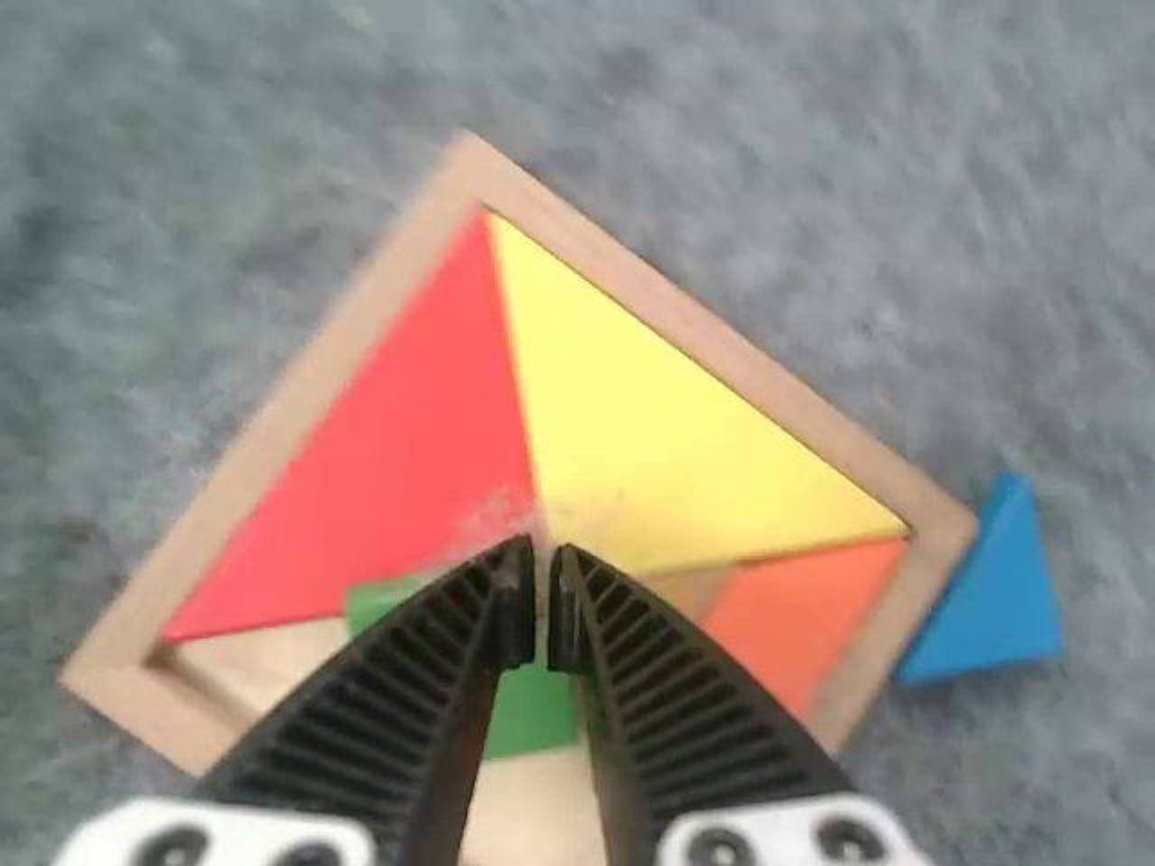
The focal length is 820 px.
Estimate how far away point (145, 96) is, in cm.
16.3
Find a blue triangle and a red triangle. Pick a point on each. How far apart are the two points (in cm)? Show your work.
Blue triangle: at (993, 587), depth: about 16.5 cm
Red triangle: at (388, 469), depth: about 15.2 cm
Offset across the image: about 12.1 cm
Depth offset = 16.5 - 15.2 = 1.3 cm
Distance = sqrt(offset across the image^2 + depth offset^2) = sqrt(12.1^2 + 1.3^2) = 12.2 cm
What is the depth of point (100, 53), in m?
0.162
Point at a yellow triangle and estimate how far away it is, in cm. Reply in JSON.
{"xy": [668, 433], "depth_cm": 15.8}
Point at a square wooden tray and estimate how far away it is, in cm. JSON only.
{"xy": [289, 406], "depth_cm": 15.1}
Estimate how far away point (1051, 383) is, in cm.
17.8
